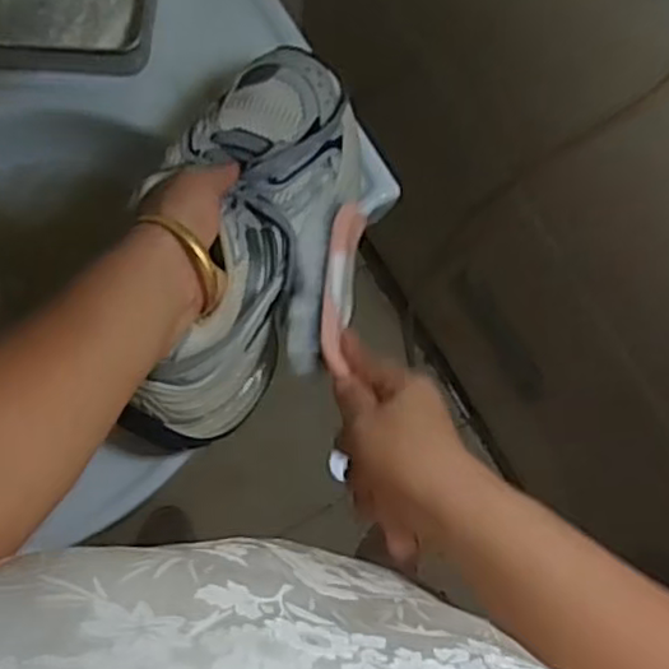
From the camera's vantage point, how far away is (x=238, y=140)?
0.529m

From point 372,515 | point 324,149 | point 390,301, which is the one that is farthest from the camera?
point 390,301

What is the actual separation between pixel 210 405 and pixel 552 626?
0.802ft

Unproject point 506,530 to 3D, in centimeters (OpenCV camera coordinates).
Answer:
(7.6, 8.9, 37.4)

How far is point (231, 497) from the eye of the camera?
1.268 meters

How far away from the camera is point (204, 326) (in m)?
0.462

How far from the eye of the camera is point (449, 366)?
4.171ft

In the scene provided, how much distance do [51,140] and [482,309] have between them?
0.560m

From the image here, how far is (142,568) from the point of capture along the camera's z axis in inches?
9.18

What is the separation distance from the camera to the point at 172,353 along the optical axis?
45.3 centimetres

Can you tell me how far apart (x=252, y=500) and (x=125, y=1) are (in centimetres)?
83.2

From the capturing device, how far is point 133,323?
1.285 ft

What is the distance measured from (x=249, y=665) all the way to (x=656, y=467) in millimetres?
783

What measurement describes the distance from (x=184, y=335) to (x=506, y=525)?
20.0 cm

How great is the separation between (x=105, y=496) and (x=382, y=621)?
31.0cm

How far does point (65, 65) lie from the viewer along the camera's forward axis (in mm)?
614

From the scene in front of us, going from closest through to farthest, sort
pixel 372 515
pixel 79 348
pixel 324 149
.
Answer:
pixel 79 348 < pixel 372 515 < pixel 324 149

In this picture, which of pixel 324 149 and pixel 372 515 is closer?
pixel 372 515

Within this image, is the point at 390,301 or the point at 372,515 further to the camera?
the point at 390,301

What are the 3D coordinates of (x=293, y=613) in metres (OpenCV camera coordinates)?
(-0.013, 0.090, 0.254)

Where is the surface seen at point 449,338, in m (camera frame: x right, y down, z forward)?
(0.159, 0.011, 1.228)

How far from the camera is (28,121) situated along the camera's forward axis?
0.624m
